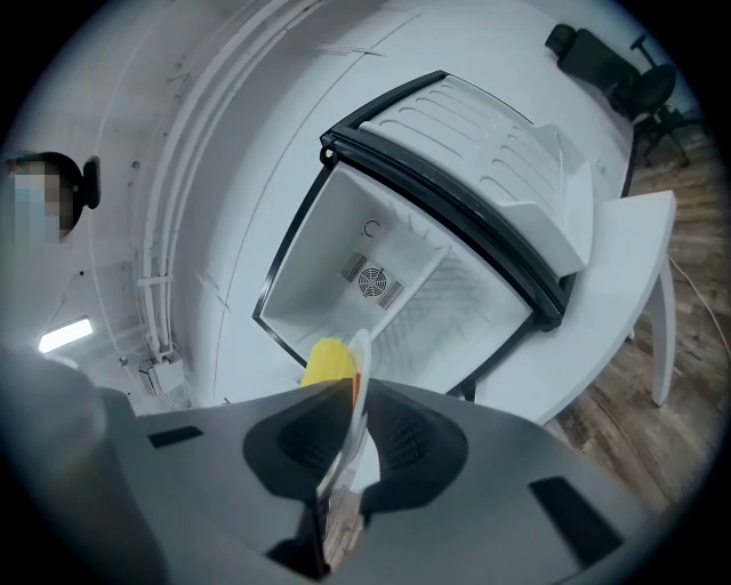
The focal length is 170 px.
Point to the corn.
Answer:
[329,361]

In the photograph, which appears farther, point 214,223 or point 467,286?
point 214,223

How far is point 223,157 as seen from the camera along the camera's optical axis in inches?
42.28

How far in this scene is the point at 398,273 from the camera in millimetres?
465

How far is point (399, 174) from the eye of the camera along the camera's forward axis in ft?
0.649

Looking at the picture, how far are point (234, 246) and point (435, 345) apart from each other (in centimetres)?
157.7

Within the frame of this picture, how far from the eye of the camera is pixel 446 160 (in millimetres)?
195

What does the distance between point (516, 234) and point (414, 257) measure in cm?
28.2

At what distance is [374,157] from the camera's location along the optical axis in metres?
0.200

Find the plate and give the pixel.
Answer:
(363,368)

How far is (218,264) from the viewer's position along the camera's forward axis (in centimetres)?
134.0

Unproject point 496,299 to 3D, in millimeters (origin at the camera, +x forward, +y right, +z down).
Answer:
(288, 265, 15)

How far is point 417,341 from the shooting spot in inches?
19.09

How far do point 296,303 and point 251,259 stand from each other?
1.026 meters

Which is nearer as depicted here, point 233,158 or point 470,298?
point 470,298

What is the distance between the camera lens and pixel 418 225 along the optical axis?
0.294 metres

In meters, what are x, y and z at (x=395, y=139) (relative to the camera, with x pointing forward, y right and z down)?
(0.199, 0.050, -0.219)

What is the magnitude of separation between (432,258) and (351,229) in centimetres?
23.0

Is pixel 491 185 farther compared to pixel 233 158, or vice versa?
pixel 233 158
